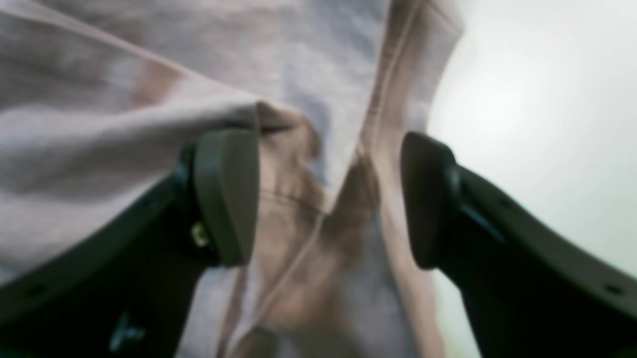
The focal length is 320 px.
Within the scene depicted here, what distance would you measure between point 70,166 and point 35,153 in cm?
1.2

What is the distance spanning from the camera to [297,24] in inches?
4.58

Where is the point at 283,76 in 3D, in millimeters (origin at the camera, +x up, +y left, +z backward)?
(37, 12, -116)

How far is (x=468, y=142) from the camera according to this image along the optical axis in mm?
133

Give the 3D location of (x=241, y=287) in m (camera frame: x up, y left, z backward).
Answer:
(-0.039, 0.027, -0.116)

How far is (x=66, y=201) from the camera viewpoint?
0.12 m

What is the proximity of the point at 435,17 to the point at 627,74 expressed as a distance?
0.311 ft

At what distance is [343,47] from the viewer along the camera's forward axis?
0.11 m

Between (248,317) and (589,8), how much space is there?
191 millimetres

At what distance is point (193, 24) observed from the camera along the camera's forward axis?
0.12m

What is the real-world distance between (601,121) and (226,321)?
173mm

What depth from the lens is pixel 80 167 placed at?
0.12m

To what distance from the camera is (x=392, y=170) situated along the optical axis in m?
0.12

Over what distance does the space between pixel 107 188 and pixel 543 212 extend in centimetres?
17.3

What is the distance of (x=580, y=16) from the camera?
0.14 metres

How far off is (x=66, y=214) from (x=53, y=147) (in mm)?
24

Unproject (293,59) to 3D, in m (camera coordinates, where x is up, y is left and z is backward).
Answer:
(0.043, 0.009, -0.116)

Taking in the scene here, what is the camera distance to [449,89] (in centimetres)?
13.4
